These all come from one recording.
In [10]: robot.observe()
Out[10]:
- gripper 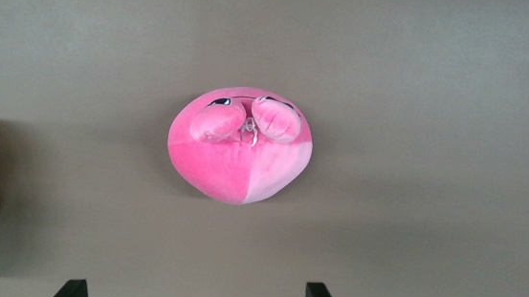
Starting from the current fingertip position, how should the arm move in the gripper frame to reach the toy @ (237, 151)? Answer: Right by 2.6 centimetres, up by 3.8 centimetres and forward by 24.0 centimetres
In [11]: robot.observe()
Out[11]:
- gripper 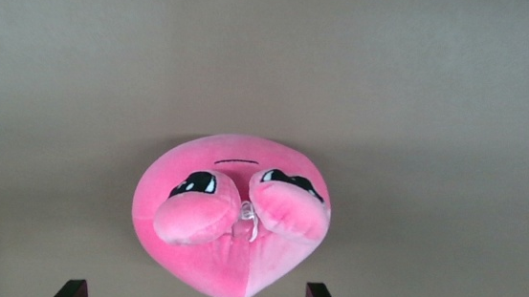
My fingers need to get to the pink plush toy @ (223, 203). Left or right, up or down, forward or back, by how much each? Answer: Right by 1.0 centimetres, up by 2.5 centimetres and forward by 6.0 centimetres
